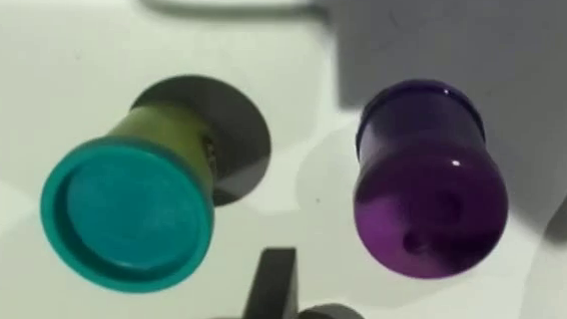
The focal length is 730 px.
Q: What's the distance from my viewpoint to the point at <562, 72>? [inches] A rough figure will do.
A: 10 inches
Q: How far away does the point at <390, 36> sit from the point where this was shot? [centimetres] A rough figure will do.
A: 25 centimetres
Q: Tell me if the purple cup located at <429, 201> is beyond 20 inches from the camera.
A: nope
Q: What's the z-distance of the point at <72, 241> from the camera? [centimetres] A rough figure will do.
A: 23 centimetres
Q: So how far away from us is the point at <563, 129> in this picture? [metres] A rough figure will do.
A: 0.25 metres
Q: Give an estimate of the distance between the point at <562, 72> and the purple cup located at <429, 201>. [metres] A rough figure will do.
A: 0.08 metres
